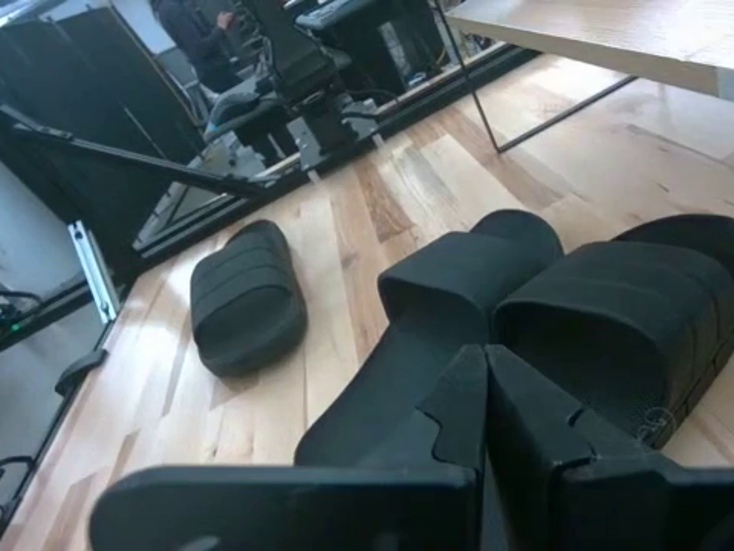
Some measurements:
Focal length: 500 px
Is the gripper currently to the right of the black slide at 245,293, so that it must move left? (Y/N)
Y.
If the hand keeps moving straight where it points, how far until the fingertips are level with the black slide at 245,293?
29.8 centimeters.
